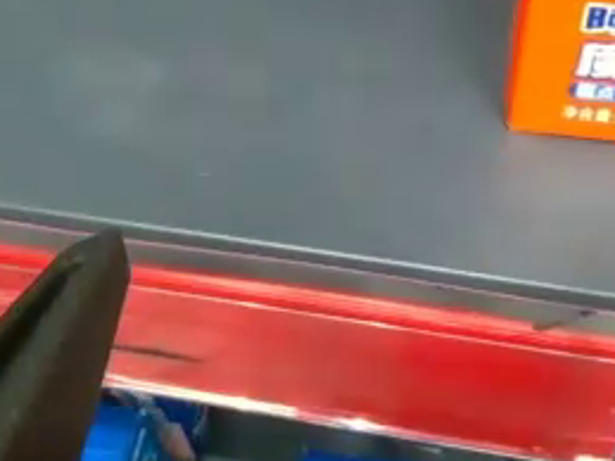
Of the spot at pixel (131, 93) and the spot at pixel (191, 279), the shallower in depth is the spot at pixel (191, 279).
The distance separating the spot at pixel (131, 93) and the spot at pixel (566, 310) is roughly 0.145m.
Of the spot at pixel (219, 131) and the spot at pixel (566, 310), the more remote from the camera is the spot at pixel (219, 131).
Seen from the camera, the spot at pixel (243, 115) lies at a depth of 0.238m.
